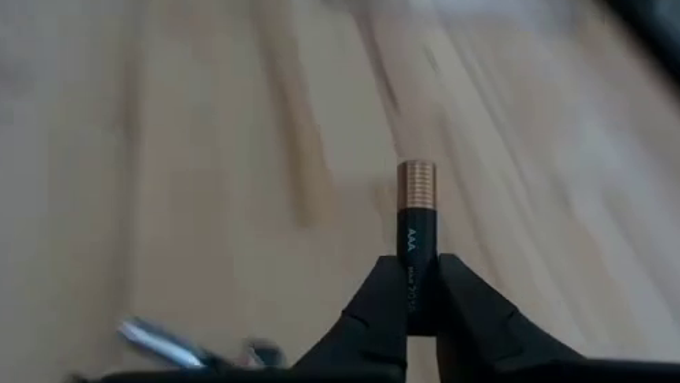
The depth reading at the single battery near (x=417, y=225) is 11 cm.
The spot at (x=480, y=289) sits 8 cm from the camera.
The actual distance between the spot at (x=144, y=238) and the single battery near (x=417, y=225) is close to 14 cm.
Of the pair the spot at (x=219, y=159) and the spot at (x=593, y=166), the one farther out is the spot at (x=593, y=166).
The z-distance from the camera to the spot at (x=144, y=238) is 20 cm.
